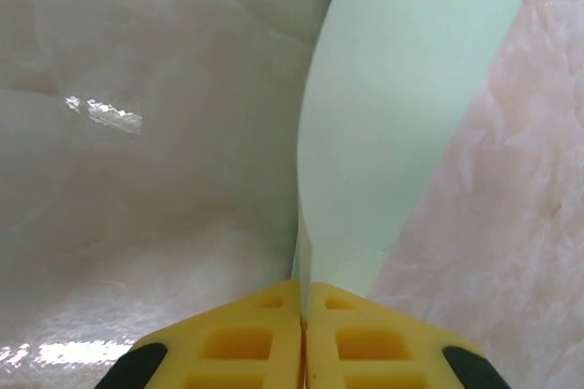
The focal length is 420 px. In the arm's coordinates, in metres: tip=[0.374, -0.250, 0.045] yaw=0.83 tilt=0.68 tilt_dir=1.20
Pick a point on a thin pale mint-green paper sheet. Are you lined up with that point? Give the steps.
Thin pale mint-green paper sheet: pixel (417, 79)
Spot straight below the gripper: (241, 250)
Offset right in the picture ~ 0.057 m
Offset up in the picture ~ 0.046 m
Picture right, in the arm's axes = (cos(yaw), sin(yaw)) = (cos(0.83), sin(0.83)) = (0.675, 0.738)
Picture up, in the arm's axes = (-sin(yaw), cos(yaw)) = (-0.738, 0.675)
Move = offset right * picture right + offset up * picture up = 0.057 * (0.675, 0.738) + 0.046 * (-0.738, 0.675) = (0.005, 0.073) m
New position = tip + move = (0.374, -0.250) + (0.005, 0.073) = (0.379, -0.177) m
Length of the move = sqrt(0.005**2 + 0.073**2) = 0.073 m
Lined up (within 0.02 m)? 0.073 >= 0.02, so no
